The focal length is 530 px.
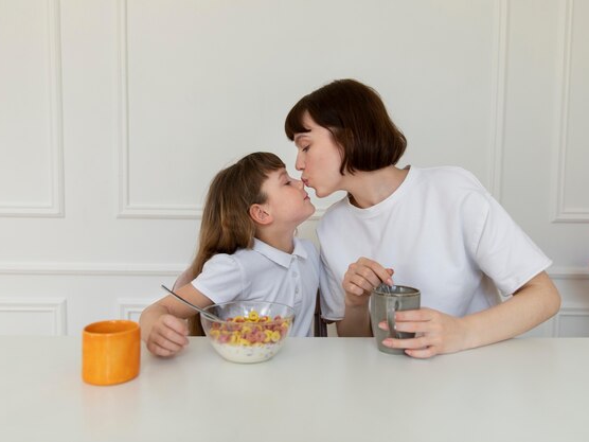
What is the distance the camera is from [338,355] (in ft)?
3.06

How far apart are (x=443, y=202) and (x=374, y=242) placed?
204 millimetres

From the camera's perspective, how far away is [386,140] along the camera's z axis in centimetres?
133

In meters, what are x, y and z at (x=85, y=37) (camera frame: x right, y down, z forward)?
(-0.78, -0.68, 1.98)

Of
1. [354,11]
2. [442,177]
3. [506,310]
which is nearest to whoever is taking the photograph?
[506,310]

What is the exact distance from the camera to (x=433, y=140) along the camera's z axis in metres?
2.01

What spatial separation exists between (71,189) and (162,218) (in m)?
0.36

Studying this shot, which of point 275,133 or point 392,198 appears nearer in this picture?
point 392,198

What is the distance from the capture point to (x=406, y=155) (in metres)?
2.00

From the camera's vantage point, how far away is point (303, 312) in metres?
1.41

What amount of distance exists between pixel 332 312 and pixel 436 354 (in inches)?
20.8

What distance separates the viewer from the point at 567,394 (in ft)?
2.51

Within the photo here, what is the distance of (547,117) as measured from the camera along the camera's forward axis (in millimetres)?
2002

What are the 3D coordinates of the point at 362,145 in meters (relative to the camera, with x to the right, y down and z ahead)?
(0.17, -0.19, 1.31)

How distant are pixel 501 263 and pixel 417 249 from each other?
20cm

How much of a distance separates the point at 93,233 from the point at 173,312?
3.28ft

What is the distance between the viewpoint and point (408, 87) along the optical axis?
1990 millimetres

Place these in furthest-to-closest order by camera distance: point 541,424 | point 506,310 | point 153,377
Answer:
1. point 506,310
2. point 153,377
3. point 541,424

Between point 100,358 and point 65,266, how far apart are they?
4.55 ft

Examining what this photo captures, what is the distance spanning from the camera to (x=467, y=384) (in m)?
0.80

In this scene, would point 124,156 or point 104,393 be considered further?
point 124,156

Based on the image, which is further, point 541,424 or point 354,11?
point 354,11

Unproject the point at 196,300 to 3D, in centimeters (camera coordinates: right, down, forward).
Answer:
(-23, 18, 123)
